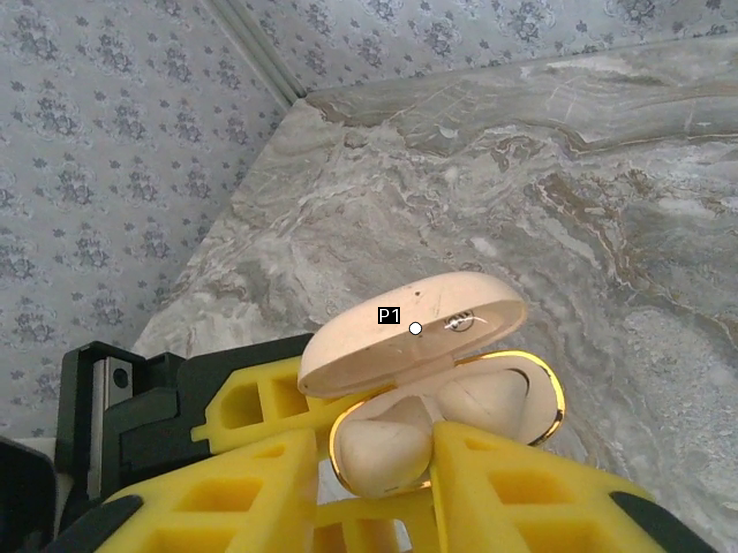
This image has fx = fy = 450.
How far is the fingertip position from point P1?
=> 2.7cm.
